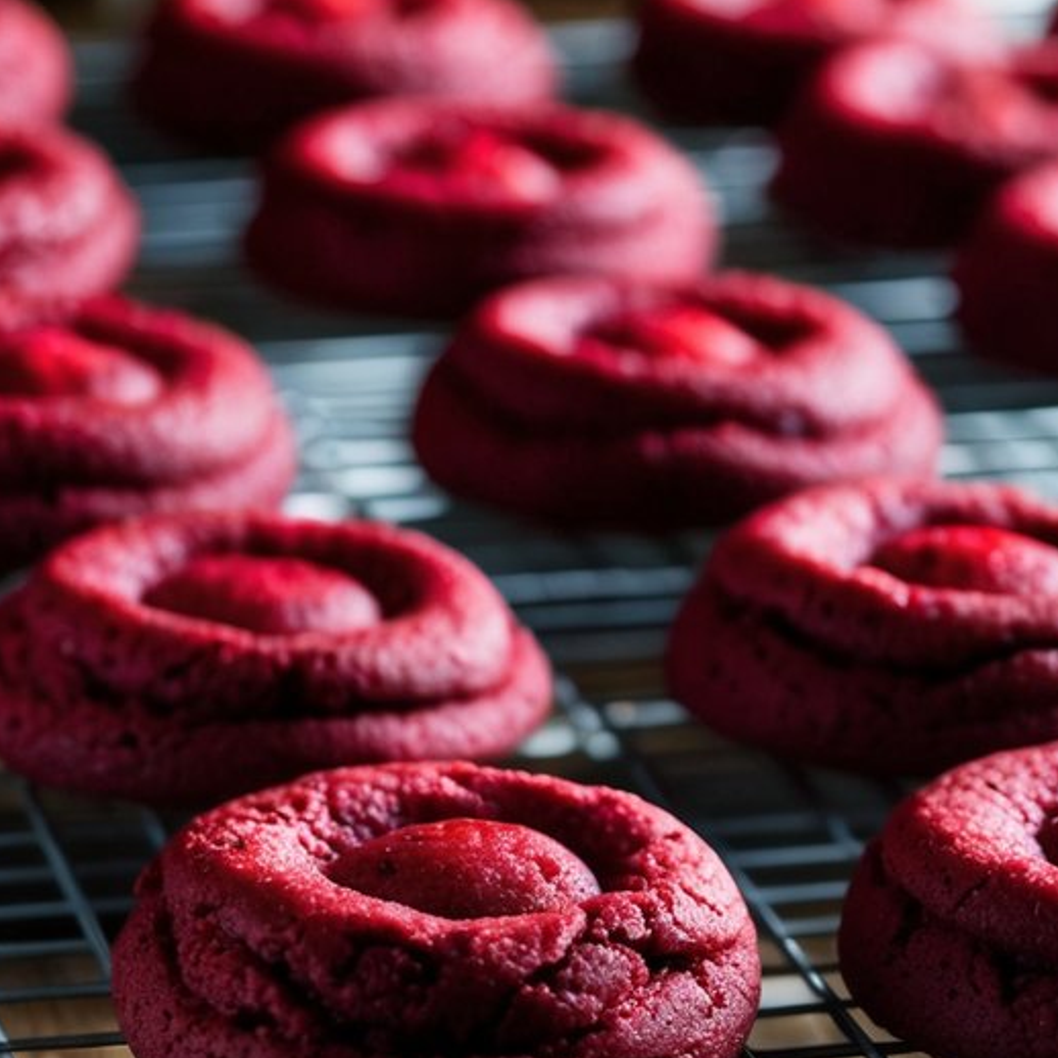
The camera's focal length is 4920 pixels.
The red velvet cookie at (440, 954) appears at a camera distance of 20.0 inches.
